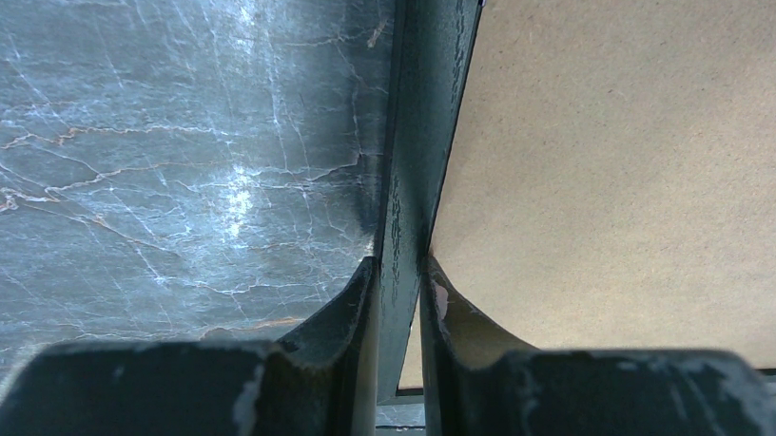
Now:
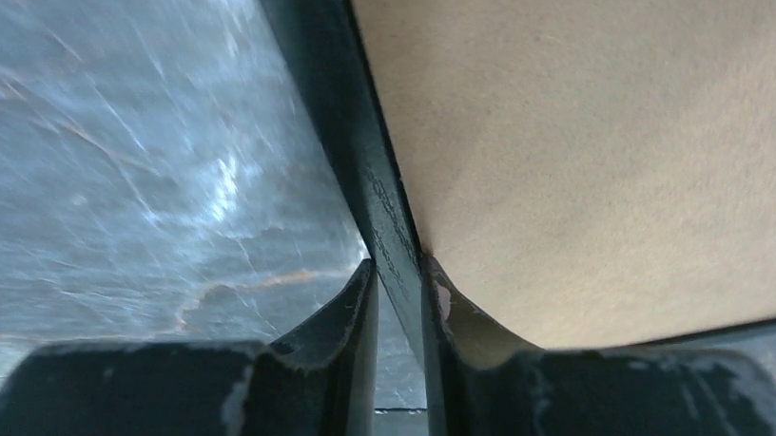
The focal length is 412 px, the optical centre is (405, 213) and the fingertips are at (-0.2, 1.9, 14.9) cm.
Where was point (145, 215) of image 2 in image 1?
[154, 278]
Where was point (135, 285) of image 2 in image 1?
[146, 328]
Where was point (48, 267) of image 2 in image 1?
[75, 315]
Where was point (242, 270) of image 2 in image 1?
[236, 317]
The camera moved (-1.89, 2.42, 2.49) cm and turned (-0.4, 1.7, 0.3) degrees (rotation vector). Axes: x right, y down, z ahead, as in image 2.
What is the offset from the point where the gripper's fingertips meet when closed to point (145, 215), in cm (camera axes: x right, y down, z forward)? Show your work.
Same point in image 1: (154, 278)
Lens distortion: small
With the camera's turn undone = (154, 278) rotated by (0.4, -1.7, -0.3) degrees = (138, 278)
Disparity in y = 278 − 215 = 63 px
Pixels from centre = 278 − 213 = 65 px
Depth = (focal length × move down − pixels from centre × move ahead) / disparity = (412 × 2.42 − 65 × 2.49) / 63 = (997.04 − 161.85) / 63 = 835.19 / 63 = 13.3 cm
Right of the camera = (x − centre x) × depth / focal length = (145 − 405) × 13.3 / 412 = -8.4 cm
Down from the camera = (y − centre y) × depth / focal length = (215 − 213) × 13.3 / 412 = 0.1 cm
Offset = (right, down, depth) − fingertips = (-8.4, 0.1, 13.3) − (-0.2, 1.9, 14.9) = (-8.2, -1.8, -1.6) cm
Between the fingers? no
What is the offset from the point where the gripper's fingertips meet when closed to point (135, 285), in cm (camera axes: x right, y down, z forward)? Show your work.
Same point in image 1: (146, 328)
Lens distortion: small
With the camera's turn undone = (146, 328) rotated by (0.4, -1.7, -0.3) degrees = (130, 329)
Disparity in y = 329 − 285 = 44 px
Pixels from centre = 329 − 213 = 116 px
Depth = (focal length × move down − pixels from centre × move ahead) / disparity = (412 × 2.42 − 116 × 2.49) / 44 = (997.04 − 288.84) / 44 = 708.2 / 44 = 16.1 cm
Right of the camera ≈ -10.7 cm
Down from the camera ≈ 2.9 cm
Offset = (right, down, depth) − fingertips = (-10.7, 2.9, 16.1) − (-0.2, 1.9, 14.9) = (-10.5, 1.0, 1.2) cm
Between the fingers? no
